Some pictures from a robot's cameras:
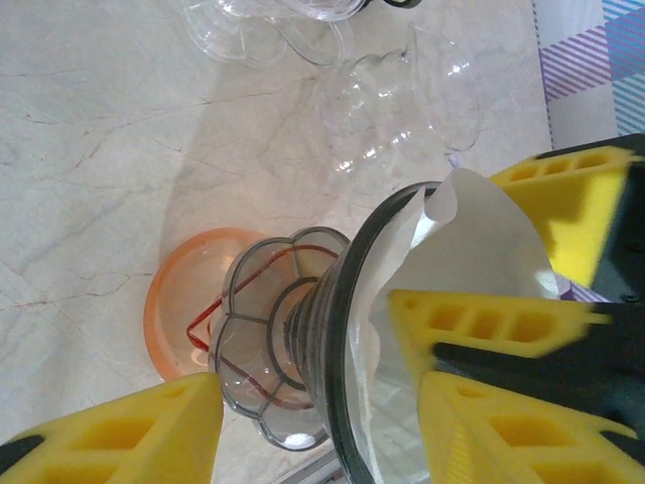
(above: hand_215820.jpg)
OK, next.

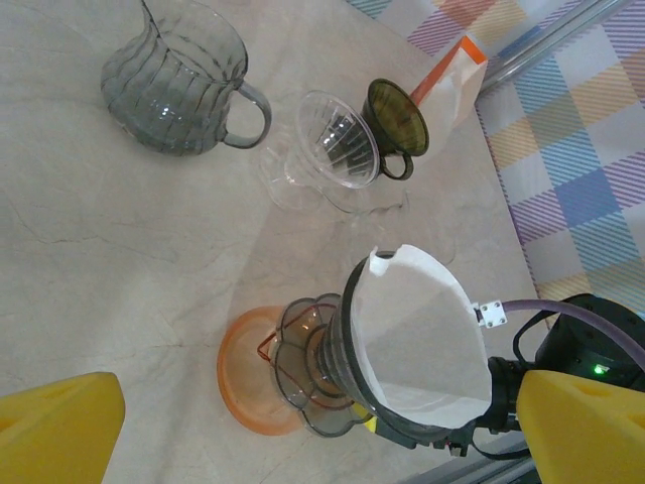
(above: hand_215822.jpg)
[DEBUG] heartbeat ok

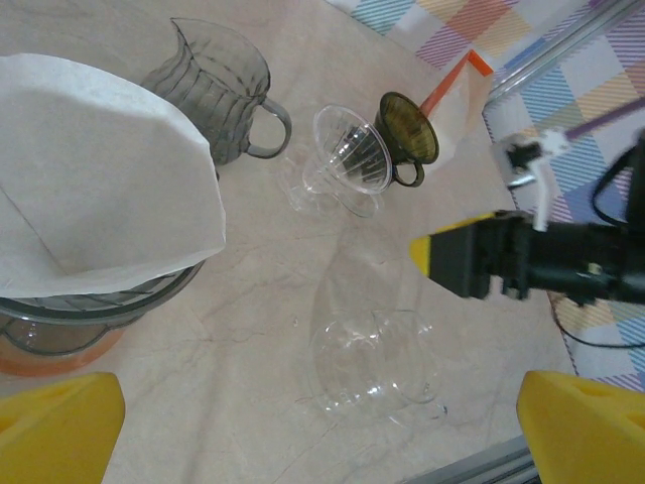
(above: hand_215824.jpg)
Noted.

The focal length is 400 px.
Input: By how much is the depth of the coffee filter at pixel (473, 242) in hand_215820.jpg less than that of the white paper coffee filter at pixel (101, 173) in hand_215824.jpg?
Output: 2.0 in
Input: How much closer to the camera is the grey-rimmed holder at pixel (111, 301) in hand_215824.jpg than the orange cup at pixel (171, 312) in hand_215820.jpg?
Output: 3.4 in
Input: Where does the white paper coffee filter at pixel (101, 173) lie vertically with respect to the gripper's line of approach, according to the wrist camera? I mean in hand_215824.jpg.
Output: Up by 0.9 in
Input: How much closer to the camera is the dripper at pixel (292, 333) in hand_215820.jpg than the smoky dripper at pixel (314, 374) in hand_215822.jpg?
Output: 4.0 in
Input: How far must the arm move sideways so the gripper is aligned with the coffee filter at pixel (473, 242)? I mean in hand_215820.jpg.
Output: Right by 2.0 in
